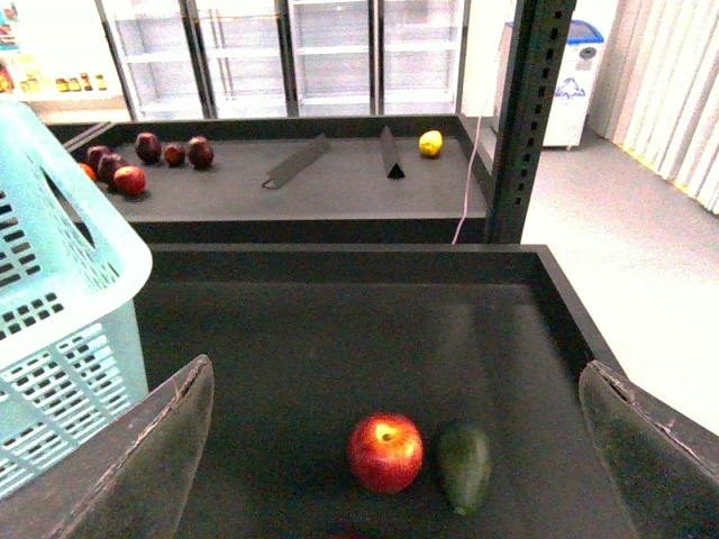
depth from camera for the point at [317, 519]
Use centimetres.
~45.3 centimetres

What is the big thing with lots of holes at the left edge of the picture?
It's a pale green plastic basket or crate with slotted sides.

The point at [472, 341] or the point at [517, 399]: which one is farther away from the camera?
the point at [472, 341]

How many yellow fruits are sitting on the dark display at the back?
Just one.

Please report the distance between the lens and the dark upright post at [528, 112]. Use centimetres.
~64.6 centimetres

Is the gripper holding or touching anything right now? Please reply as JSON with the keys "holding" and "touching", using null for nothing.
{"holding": null, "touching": null}

